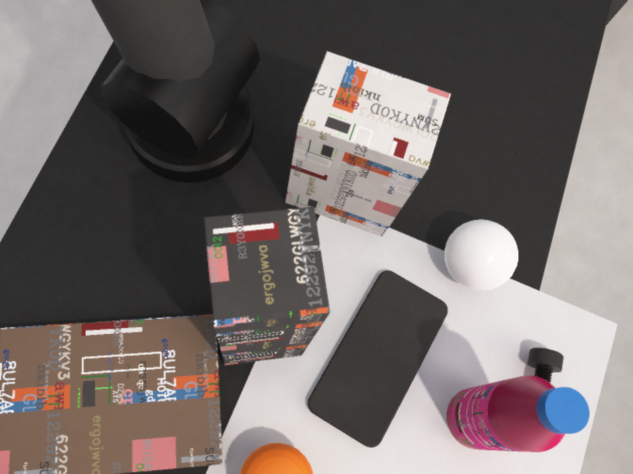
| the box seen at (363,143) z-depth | 47 centimetres |
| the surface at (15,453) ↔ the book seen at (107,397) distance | 9 centimetres |
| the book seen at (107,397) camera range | 54 centimetres |
